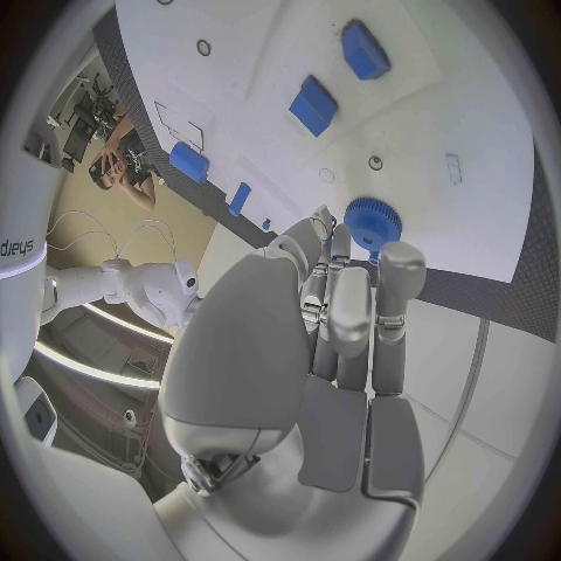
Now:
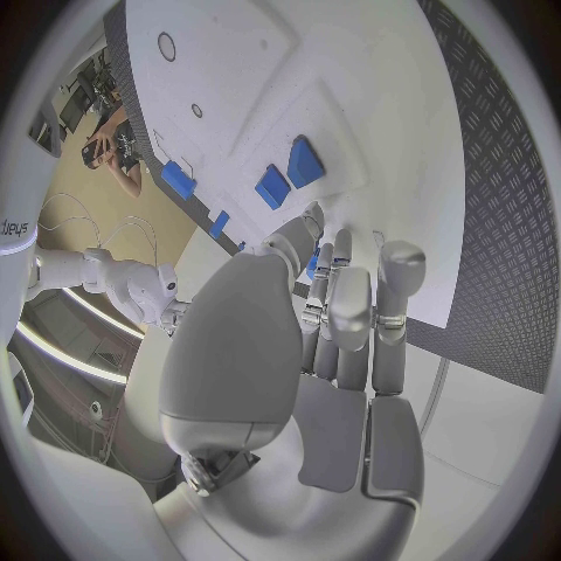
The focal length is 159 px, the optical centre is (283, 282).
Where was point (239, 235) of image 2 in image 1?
[262, 211]
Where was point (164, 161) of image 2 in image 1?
[170, 147]
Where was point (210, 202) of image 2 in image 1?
[226, 182]
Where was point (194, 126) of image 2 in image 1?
[201, 75]
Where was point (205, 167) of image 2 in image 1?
[217, 131]
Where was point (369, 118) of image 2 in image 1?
out of view
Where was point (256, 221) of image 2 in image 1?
[285, 183]
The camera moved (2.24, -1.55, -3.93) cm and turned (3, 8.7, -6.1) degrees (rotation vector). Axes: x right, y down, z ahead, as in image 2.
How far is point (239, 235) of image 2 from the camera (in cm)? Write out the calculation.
In image 1: (262, 211)
Lens distortion: too large to triangulate
Estimated depth ≈ 28.6 cm
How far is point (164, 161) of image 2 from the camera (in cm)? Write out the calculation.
In image 1: (170, 147)
Lens distortion: too large to triangulate
Estimated depth ≈ 23.8 cm
